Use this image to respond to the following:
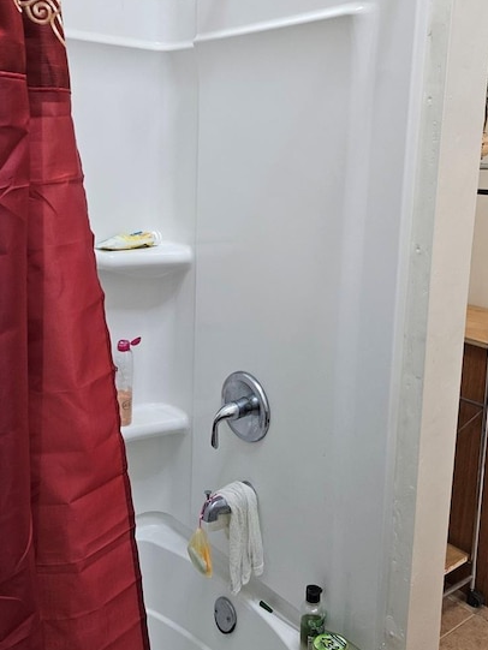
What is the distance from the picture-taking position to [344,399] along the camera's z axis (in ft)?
4.16

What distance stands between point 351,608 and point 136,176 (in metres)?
1.03

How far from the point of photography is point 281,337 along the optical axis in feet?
4.53

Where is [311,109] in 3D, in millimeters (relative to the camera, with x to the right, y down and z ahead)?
(124, -394, 1237)

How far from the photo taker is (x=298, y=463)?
1383 mm

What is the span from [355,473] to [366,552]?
140 millimetres

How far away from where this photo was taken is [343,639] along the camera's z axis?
4.32 feet

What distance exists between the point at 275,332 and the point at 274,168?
1.07 ft

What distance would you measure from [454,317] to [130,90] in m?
0.90

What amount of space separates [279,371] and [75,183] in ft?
2.48

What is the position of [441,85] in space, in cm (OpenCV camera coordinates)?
(31, -38, 107)

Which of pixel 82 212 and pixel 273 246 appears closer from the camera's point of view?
pixel 82 212

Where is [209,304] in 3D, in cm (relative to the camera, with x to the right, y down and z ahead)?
(-8, -5, 157)

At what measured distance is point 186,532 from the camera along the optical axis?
1.79 m

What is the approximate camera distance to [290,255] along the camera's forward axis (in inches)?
52.3

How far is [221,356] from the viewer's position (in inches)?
61.2

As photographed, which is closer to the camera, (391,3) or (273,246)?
(391,3)

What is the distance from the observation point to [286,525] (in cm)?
144

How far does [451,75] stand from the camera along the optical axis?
3.50 feet

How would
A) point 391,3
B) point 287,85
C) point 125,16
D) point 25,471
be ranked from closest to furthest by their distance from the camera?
point 25,471 < point 391,3 < point 287,85 < point 125,16

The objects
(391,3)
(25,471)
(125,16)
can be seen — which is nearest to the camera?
(25,471)

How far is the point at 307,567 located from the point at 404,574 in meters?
0.22

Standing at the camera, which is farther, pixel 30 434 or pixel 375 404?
pixel 375 404
